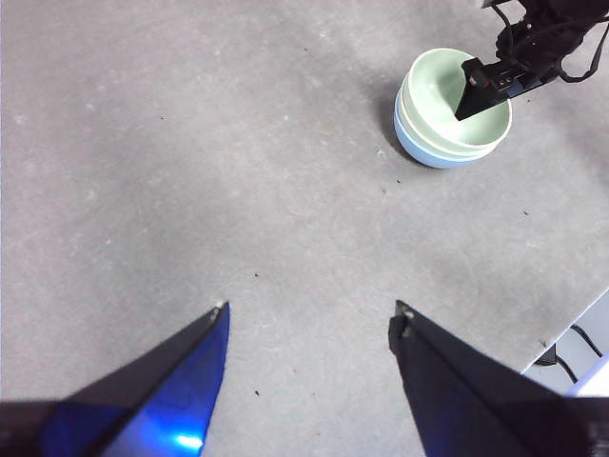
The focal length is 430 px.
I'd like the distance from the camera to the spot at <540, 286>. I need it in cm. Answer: 51.0 centimetres
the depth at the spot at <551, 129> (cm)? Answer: 60.7 centimetres
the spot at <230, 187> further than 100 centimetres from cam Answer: no
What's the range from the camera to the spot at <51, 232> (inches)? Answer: 18.8 inches
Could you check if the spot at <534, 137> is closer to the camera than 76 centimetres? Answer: yes
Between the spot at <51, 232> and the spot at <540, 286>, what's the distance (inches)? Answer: 22.0 inches
